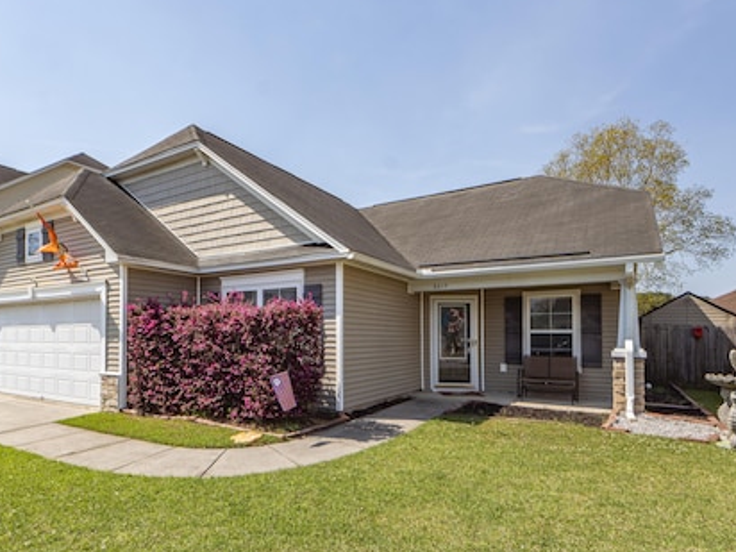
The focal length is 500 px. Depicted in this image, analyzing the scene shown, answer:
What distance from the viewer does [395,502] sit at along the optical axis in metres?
4.99

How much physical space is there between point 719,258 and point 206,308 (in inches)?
1003

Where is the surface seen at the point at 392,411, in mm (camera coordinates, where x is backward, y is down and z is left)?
(-9518, 2477, -406)

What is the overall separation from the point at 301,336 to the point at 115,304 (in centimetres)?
388

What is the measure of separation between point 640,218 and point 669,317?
42.5 feet

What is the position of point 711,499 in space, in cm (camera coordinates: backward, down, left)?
(-542, 219, -338)

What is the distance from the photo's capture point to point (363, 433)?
7.87 metres

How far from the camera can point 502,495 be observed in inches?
208

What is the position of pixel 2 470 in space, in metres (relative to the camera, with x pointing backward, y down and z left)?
(-5.64, 2.24, 4.22)

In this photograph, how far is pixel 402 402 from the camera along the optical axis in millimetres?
10453

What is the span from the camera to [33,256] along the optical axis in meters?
10.7

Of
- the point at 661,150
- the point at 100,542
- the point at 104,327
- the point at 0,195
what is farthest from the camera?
the point at 661,150

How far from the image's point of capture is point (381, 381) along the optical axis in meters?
10.3

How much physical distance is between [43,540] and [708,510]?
19.3 ft

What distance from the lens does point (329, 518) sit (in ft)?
14.9

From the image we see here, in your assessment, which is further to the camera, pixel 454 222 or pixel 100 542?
pixel 454 222

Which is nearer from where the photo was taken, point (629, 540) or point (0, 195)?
point (629, 540)

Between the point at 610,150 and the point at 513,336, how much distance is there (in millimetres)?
17184

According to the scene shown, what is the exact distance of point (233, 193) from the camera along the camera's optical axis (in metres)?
10.2

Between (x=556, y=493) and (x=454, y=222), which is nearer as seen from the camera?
(x=556, y=493)

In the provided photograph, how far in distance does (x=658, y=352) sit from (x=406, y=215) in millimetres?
7795

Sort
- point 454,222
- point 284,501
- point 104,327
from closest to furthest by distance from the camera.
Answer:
point 284,501, point 104,327, point 454,222

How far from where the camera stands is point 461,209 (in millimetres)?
14078
